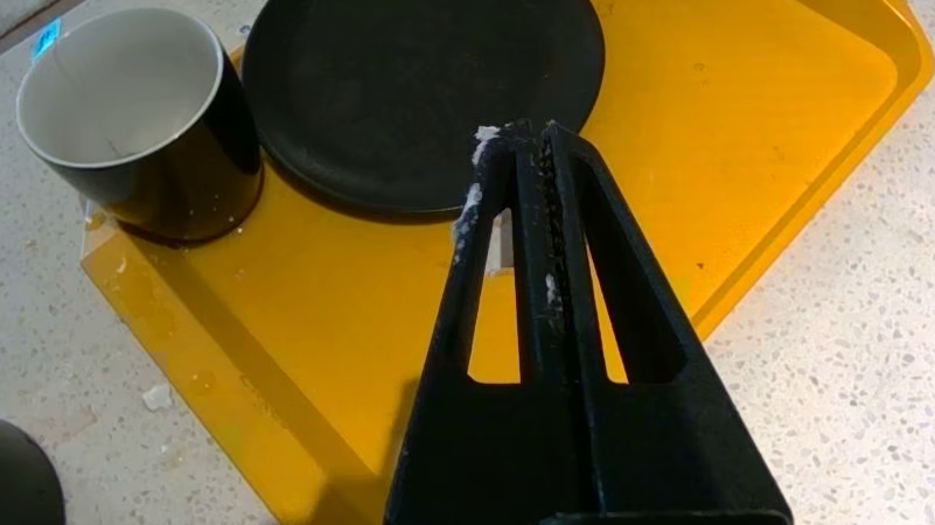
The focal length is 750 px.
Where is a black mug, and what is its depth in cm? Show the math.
Pixel: (128, 104)
Endpoints: (91, 21), (190, 242)
Size in pixels = √((190 - 91)² + (242 - 21)²) = 242 px
Real size ≈ 11.4 cm
Distance from the camera = focal length · real size / size in pixels = 750 · 11.4 / 242 = 35.3 cm
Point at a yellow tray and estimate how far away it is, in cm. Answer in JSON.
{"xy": [770, 104], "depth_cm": 41.7}
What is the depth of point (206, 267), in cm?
38.4
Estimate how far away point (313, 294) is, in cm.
37.3
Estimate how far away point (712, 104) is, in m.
0.420
